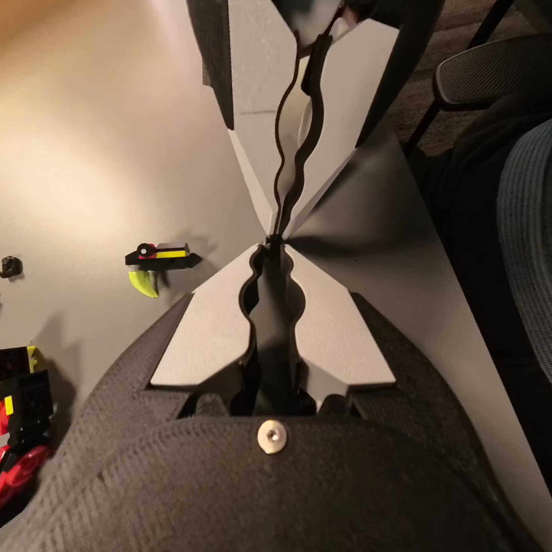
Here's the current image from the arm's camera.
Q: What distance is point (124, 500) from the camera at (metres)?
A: Around 0.042m
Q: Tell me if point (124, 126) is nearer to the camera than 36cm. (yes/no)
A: Yes
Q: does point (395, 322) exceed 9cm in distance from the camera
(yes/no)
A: Yes
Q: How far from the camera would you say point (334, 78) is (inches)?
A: Around 3.8in
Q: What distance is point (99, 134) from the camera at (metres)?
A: Around 0.183m
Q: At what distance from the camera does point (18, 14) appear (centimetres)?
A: Around 22.2cm
